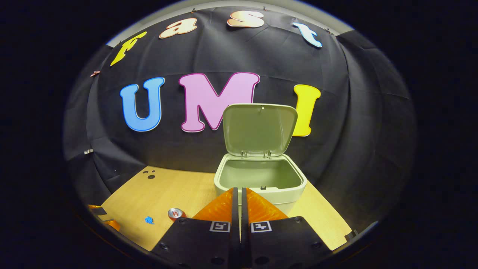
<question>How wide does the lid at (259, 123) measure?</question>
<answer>around 19.4 cm</answer>
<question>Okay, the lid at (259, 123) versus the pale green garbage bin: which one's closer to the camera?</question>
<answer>the lid</answer>
